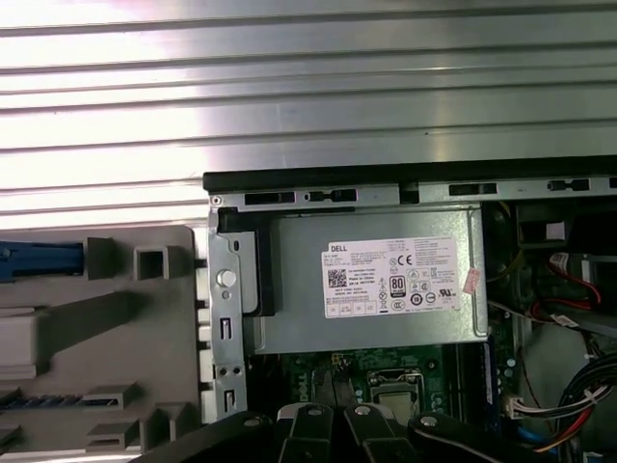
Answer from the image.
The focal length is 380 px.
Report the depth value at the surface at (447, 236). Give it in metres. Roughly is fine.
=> 0.22
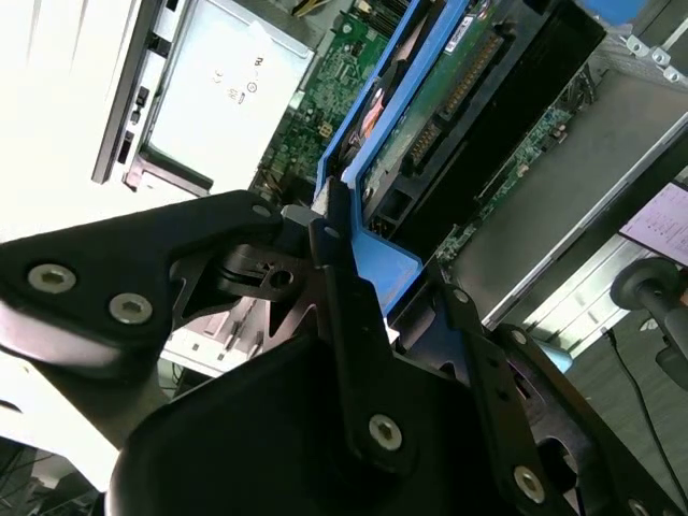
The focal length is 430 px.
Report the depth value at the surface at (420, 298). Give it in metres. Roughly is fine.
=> 0.14
